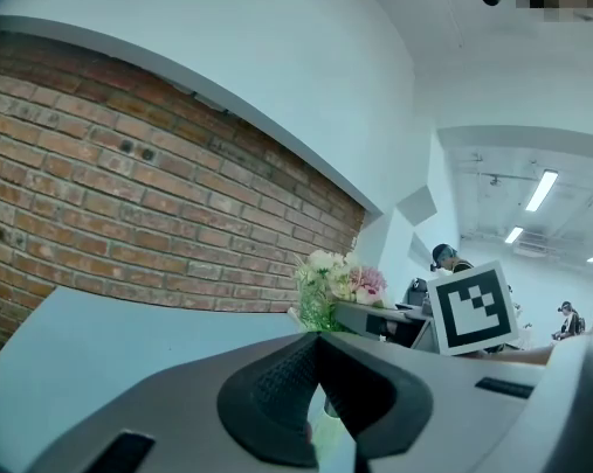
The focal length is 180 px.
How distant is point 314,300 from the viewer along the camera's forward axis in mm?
224

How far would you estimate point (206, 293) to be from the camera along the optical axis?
58.4cm

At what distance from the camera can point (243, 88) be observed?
16.55 inches

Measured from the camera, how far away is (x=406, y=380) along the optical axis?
0.153 feet

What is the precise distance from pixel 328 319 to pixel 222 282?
20.44 inches

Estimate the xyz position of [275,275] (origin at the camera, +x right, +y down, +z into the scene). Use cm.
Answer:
(-9.2, 16.6, 74.9)

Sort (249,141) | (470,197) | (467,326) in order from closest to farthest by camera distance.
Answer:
(467,326) < (249,141) < (470,197)

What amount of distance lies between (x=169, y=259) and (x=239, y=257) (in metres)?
0.24

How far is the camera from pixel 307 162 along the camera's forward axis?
2.484 ft

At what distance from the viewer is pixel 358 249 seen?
1.04m

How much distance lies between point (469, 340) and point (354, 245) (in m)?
1.00

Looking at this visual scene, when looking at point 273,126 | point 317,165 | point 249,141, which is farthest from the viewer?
point 317,165

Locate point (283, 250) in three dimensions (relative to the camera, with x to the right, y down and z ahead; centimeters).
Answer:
(-5.6, 6.0, 75.6)

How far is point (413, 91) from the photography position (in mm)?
1066

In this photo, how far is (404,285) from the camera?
69.84 inches

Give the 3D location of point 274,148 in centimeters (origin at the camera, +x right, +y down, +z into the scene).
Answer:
(-9.1, -34.4, 65.7)

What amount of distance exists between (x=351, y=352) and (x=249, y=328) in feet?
1.95

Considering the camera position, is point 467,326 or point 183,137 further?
point 183,137

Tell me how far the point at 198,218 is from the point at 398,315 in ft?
1.95

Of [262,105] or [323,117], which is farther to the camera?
[323,117]

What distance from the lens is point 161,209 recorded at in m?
0.47

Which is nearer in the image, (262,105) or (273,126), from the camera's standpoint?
(262,105)

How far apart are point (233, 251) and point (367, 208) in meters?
0.76
